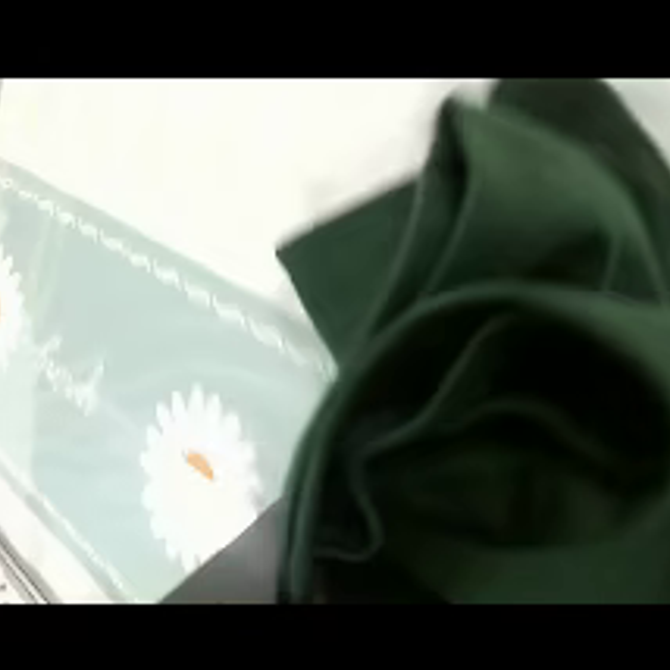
Input: What's the camera's distance to point (236, 486)?
Output: 47.3 cm
Input: Point (342, 154) or point (195, 552), which one's closer?
Output: point (342, 154)
Input: Find the distance between point (195, 108) and the camera.
Output: 50.3 cm
Input: Distance of point (79, 380) from the lens?
Output: 58.9 cm
Input: Give me the depth of point (173, 126).
Output: 51.8 cm
Input: Based on this photo, what's the distance between point (173, 126) and point (48, 411)?
Output: 27.6 cm
Input: Between point (195, 552) and point (79, 380), how far is it?
Output: 18.8 cm
Input: I'd like to know the distance between point (236, 486) and point (342, 154).
Output: 22.3 cm
